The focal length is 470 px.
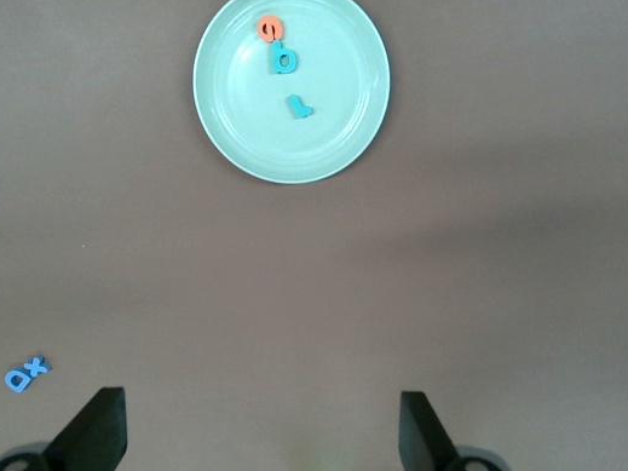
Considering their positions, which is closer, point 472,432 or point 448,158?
point 448,158

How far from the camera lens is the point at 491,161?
20.61 inches

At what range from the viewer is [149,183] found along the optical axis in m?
0.525

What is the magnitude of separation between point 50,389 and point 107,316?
0.145 metres

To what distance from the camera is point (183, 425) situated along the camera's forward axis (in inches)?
25.08

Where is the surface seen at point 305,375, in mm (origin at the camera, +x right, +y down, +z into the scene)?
(-12, 183, 612)

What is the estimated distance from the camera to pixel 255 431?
0.641m

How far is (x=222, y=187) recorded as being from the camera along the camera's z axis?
52.8 centimetres

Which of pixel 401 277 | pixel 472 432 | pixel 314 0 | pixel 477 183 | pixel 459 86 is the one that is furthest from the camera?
pixel 472 432

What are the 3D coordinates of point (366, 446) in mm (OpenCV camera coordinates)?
(72, 291, 651)

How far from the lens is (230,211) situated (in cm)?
53.8

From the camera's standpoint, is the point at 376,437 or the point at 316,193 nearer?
the point at 316,193

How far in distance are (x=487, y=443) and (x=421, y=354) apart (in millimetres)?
176

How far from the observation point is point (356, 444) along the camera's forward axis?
2.134 ft

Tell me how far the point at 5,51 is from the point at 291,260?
0.382m

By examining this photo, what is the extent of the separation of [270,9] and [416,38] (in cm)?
15.2

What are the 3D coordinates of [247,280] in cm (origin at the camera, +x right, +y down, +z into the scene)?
(-8.1, 5.4, 56.7)

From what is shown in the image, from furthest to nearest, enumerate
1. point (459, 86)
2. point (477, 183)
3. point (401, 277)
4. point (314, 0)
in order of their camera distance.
point (401, 277) → point (477, 183) → point (459, 86) → point (314, 0)

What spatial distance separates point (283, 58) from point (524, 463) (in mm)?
625

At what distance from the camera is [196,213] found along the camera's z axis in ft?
1.764

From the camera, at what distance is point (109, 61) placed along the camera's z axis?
0.482m

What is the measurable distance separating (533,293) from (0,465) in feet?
1.910

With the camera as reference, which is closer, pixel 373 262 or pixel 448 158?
pixel 448 158
